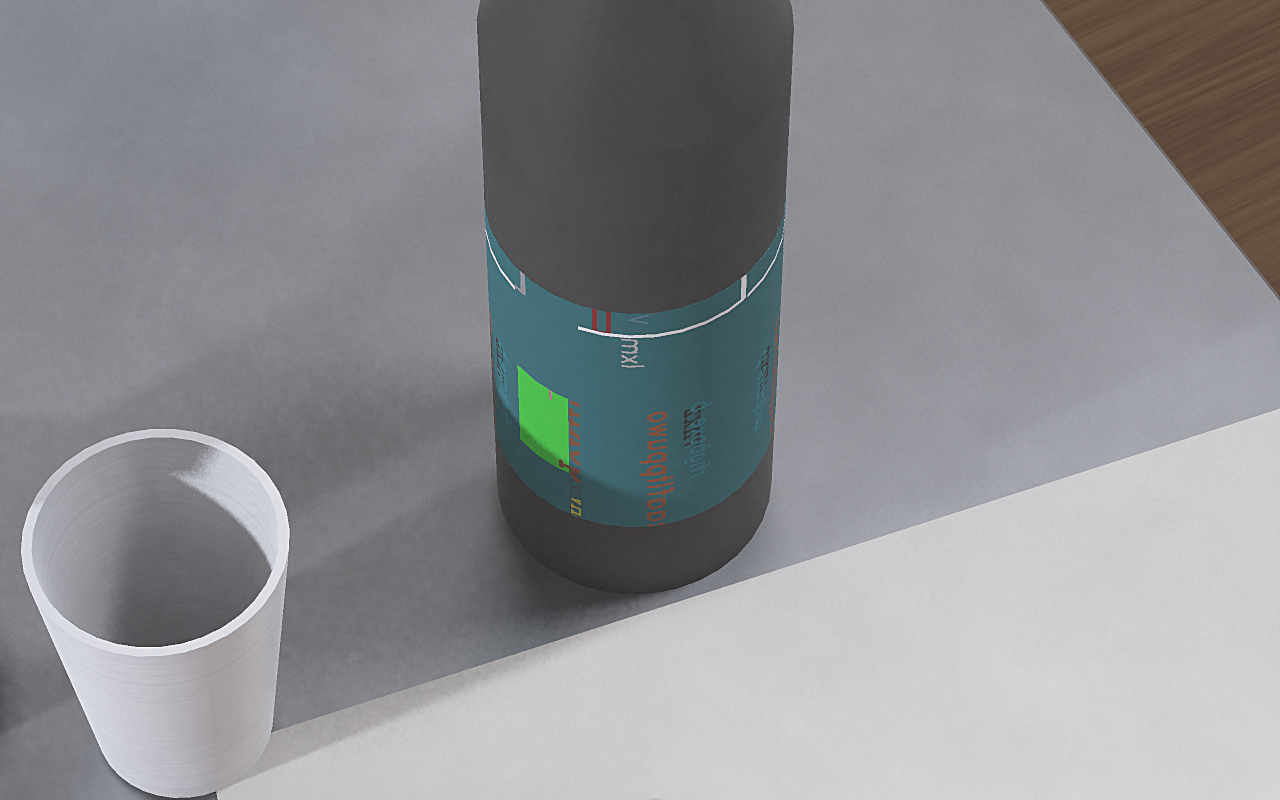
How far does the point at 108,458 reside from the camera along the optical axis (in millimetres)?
1337

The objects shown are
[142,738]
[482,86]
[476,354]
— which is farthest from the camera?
[476,354]

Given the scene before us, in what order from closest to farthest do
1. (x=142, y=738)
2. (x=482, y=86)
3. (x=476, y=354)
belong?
(x=482, y=86)
(x=142, y=738)
(x=476, y=354)

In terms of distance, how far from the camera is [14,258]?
1.502 meters

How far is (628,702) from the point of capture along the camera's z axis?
140.7 centimetres

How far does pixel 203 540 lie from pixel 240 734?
0.195 feet

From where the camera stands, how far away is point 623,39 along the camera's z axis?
1222 mm

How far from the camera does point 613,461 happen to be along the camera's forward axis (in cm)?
136.8

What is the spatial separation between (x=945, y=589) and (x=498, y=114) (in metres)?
0.258

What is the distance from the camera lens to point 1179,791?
1390mm

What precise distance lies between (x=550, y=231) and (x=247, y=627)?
0.474ft

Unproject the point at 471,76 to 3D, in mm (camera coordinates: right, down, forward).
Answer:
(-57, -110, 1544)

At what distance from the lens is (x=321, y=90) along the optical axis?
1541 mm

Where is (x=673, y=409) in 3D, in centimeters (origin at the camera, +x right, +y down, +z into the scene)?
(1.0, 0.3, 134.6)

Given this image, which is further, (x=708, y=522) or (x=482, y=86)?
(x=708, y=522)

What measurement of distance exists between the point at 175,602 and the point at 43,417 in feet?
0.340

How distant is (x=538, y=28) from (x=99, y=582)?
248mm

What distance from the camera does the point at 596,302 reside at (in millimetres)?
1300

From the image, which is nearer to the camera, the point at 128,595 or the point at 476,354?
the point at 128,595

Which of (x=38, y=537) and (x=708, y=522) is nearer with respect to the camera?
(x=38, y=537)

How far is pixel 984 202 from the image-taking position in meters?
1.516

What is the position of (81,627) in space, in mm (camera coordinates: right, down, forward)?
(-168, 68, 1370)

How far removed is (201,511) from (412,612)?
3.78 inches
